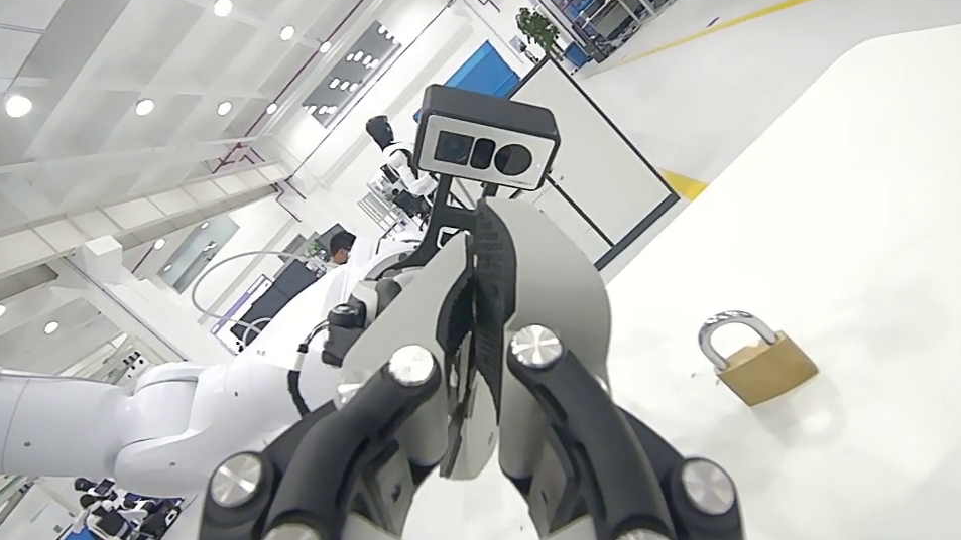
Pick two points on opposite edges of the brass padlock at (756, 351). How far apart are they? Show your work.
True span ≈ 4.2 cm
Endpoints: (724, 384), (777, 331)
Span in pixels = √((777 − 724)² + (384 − 331)²) = 75 px
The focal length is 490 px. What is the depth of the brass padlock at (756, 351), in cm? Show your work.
Depth = focal length × true span ÷ span in pixels = 490 × 4.2 ÷ 75 = 27.4 cm
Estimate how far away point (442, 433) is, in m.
0.088
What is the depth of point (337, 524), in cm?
6.4
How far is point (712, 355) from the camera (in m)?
0.281
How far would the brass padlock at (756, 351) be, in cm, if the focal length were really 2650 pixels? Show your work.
Depth = focal length × true span ÷ span in pixels = 2650 × 4.2 ÷ 75 = 148.4 cm
